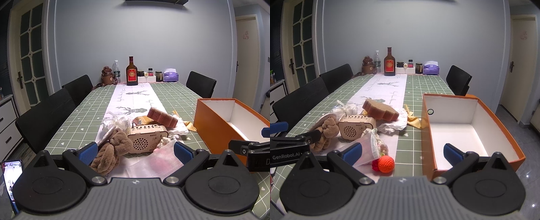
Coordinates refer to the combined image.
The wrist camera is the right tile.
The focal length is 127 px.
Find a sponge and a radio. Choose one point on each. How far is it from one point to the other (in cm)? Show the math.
Sponge: at (379, 110), depth ≈ 37.0 cm
Radio: at (356, 127), depth ≈ 35.3 cm
Difference across the image ≈ 8.4 cm
Depth difference = 37.0 - 35.3 = 1.7 cm
Straight-line distance = √(difference across the image² + depth difference²) = √(8.4² + 1.7²) = 8.6 cm
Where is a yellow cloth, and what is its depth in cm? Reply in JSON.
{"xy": [413, 119], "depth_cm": 47.0}
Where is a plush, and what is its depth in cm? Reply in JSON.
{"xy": [325, 134], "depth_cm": 30.3}
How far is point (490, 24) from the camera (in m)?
0.852
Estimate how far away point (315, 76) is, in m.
1.367
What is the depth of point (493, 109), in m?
1.365
